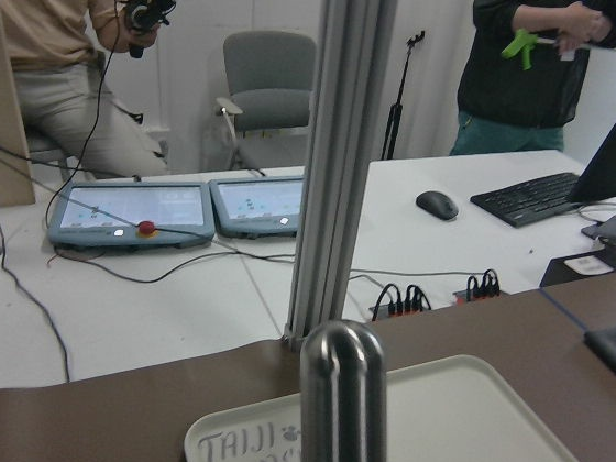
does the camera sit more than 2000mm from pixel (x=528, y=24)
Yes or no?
No.
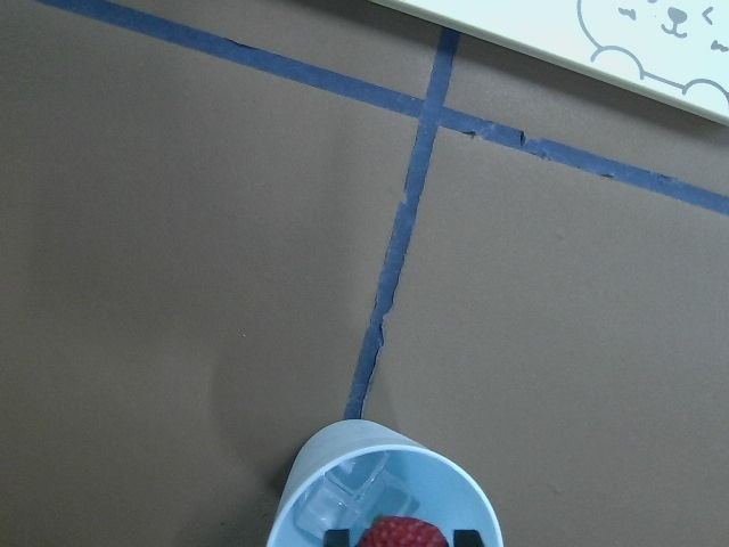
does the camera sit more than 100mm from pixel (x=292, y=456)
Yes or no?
Yes.
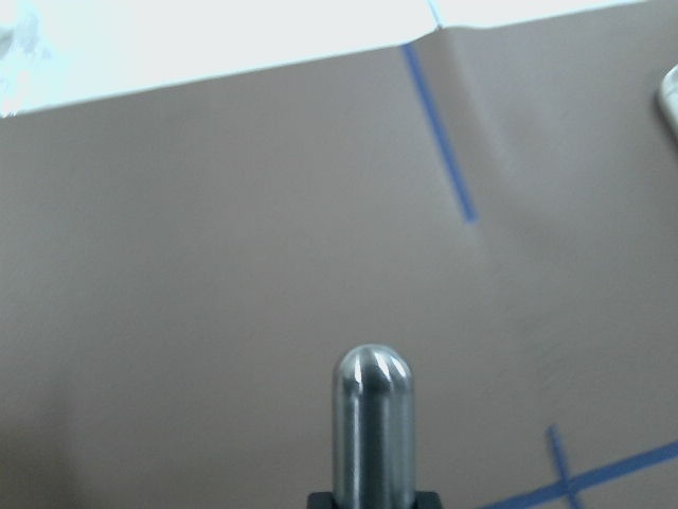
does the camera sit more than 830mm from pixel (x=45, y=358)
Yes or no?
No.
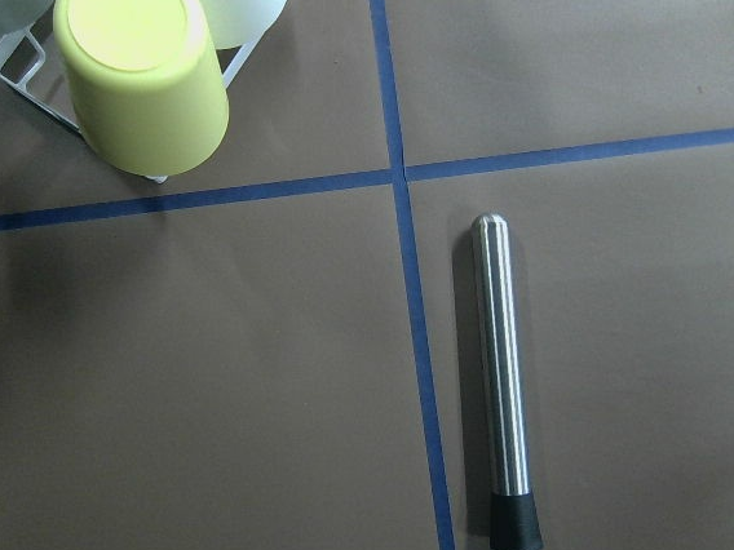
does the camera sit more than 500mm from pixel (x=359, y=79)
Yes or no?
No.
